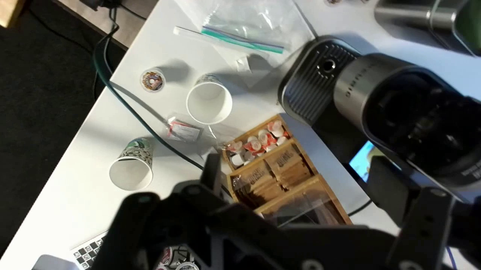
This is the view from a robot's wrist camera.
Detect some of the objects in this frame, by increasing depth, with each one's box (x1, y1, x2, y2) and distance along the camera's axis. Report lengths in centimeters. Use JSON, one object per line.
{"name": "brown sugar packet", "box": [275, 161, 312, 189], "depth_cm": 53.8}
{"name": "brown sugar packet", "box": [252, 184, 284, 205], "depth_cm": 53.9}
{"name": "brown sugar packet", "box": [253, 177, 278, 195], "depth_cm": 55.1}
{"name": "brown sugar packet", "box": [250, 174, 277, 192], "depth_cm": 55.5}
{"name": "brown sugar packet", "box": [265, 145, 302, 175], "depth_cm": 56.3}
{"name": "brown sugar packet", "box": [239, 162, 272, 186], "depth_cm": 57.7}
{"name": "paper cup", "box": [186, 74, 233, 124], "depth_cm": 60.1}
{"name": "paper cup", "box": [109, 138, 153, 191], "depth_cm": 62.7}
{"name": "coffee pod", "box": [268, 120, 284, 138], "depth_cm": 67.3}
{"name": "coffee pod", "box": [230, 154, 245, 166], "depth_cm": 67.3}

